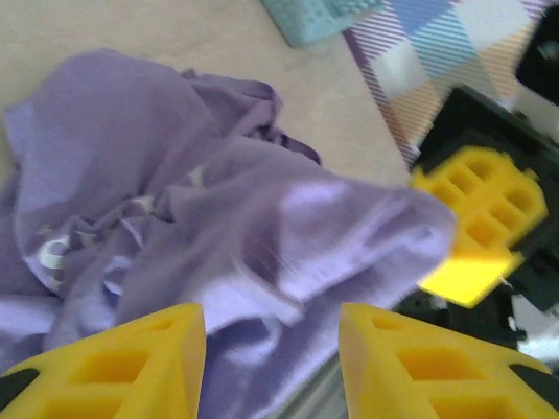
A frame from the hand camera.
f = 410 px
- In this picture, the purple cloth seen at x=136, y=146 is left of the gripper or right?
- left
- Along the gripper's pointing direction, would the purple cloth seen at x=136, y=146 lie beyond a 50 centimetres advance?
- no
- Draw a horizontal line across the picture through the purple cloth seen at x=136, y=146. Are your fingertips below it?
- yes
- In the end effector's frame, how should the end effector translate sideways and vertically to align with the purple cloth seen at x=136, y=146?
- left: 10.6 centimetres and down: 5.5 centimetres
